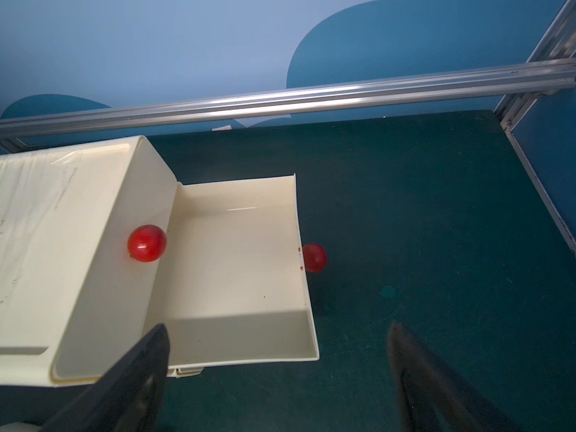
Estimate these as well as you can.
**the cream drawer at column 237, row 270 vs the red knob at column 147, row 243, which is further away**
The cream drawer.

**Judging by depth only, is the point at column 101, row 312 nearer to the viewer than the point at column 297, row 83?**
Yes.

**Depth reading at the point at column 267, row 158? A rough figure will do.**
49 cm.

**Between the point at column 319, row 99 and the point at column 499, row 305, which is further from where the shot was taken?**
The point at column 319, row 99.

**How far off is the cream drawer at column 237, row 270 from the point at column 267, row 158? A rough figure will do.**
25 cm.

**Could you estimate how far the point at column 247, row 300 is from the camera? A rough figure will do.**
29 cm.

